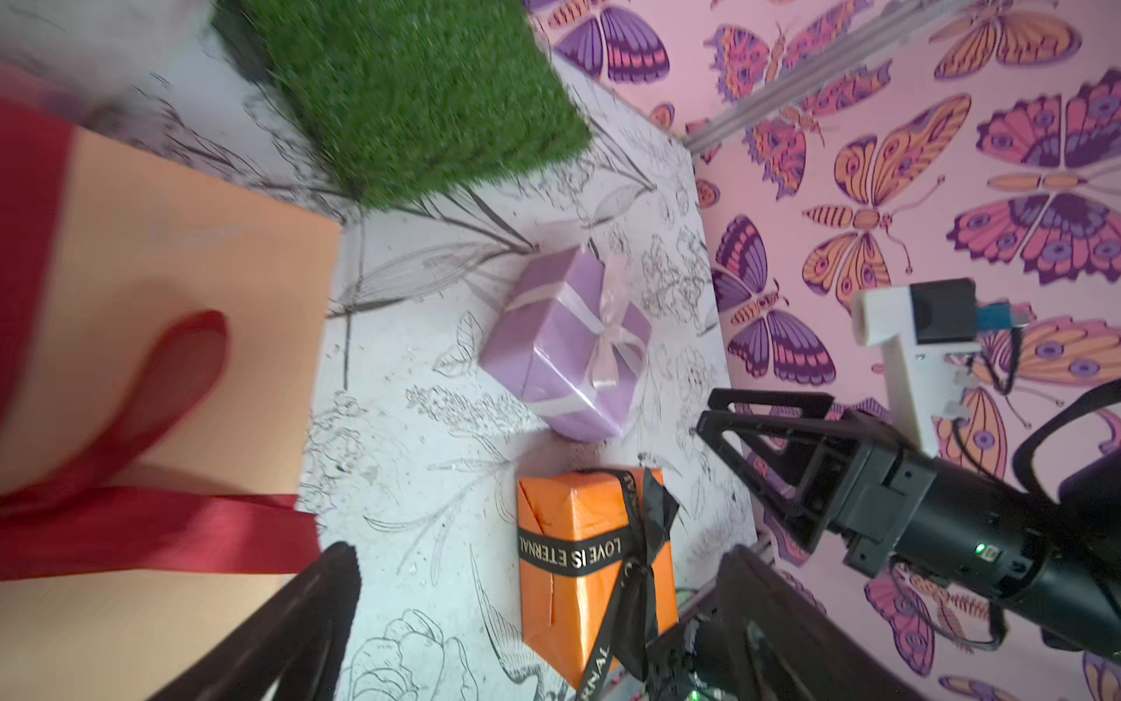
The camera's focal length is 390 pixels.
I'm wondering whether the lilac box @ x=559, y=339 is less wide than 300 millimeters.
yes
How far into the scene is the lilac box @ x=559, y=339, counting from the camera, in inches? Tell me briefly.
Looking through the camera, the lilac box @ x=559, y=339 is about 13.1 inches away.
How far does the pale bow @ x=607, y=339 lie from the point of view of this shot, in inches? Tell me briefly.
From the viewpoint of this photo, the pale bow @ x=607, y=339 is 14.6 inches away.
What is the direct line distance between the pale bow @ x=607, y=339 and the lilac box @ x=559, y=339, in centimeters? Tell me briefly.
Measured point to point, the pale bow @ x=607, y=339 and the lilac box @ x=559, y=339 are 6.2 centimeters apart.
